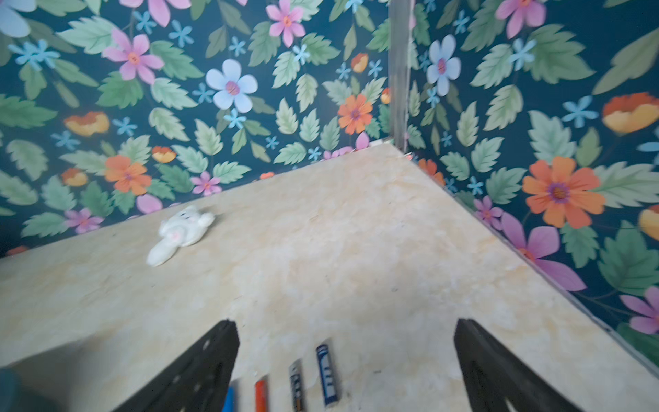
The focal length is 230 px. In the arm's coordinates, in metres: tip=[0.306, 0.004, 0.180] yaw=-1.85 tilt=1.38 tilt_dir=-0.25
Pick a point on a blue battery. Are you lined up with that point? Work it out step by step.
Blue battery: at (330, 395)
Going straight down, the gripper lands: below the image
Offset right in the image ~ -0.031 m
Offset up in the image ~ 0.022 m
Image right, in the arm's axes = (cos(yaw), sin(yaw)) = (cos(-1.85), sin(-1.85)) = (-0.276, -0.961)
Image up, in the arm's axes = (-sin(yaw), cos(yaw)) = (0.961, -0.276)
Move = offset right * image right + offset up * image up = -0.031 * (-0.276, -0.961) + 0.022 * (0.961, -0.276) = (0.030, 0.024) m
Goal = tip + move = (0.306, 0.004) + (0.030, 0.024) = (0.336, 0.028) m
Distance to move = sqrt(0.030**2 + 0.024**2) = 0.038 m
Lined up (within 0.02 m)? 0.038 >= 0.02, so no
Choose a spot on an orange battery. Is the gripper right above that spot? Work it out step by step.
Orange battery: at (262, 387)
Going straight down, the gripper lands: below the image
Offset right in the image ~ -0.102 m
Offset up in the image ~ 0.031 m
Image right, in the arm's axes = (cos(yaw), sin(yaw)) = (cos(-1.85), sin(-1.85)) = (-0.276, -0.961)
Image up, in the arm's axes = (-sin(yaw), cos(yaw)) = (0.961, -0.276)
Move = offset right * image right + offset up * image up = -0.102 * (-0.276, -0.961) + 0.031 * (0.961, -0.276) = (0.058, 0.089) m
Goal = tip + move = (0.306, 0.004) + (0.058, 0.089) = (0.364, 0.093) m
Distance to move = sqrt(0.058**2 + 0.089**2) = 0.106 m
Lined up (within 0.02 m)? 0.106 >= 0.02, so no
